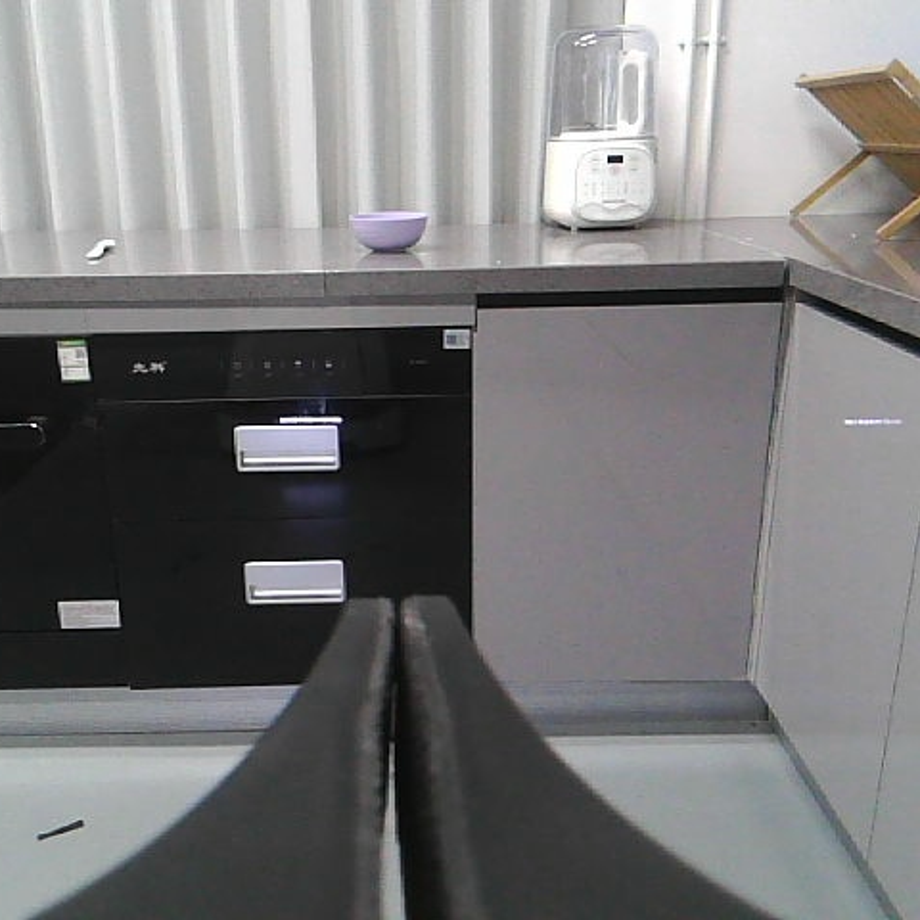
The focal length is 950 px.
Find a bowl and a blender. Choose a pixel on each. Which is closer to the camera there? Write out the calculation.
Bowl: pixel (388, 227), depth ≈ 154.7 cm
Blender: pixel (606, 131), depth ≈ 180.1 cm
Depths: 154.7 < 180.1
Closer: bowl
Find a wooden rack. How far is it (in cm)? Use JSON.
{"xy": [890, 119], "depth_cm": 166.6}
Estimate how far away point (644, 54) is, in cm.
174.5
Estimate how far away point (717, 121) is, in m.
1.940
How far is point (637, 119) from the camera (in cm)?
179.2
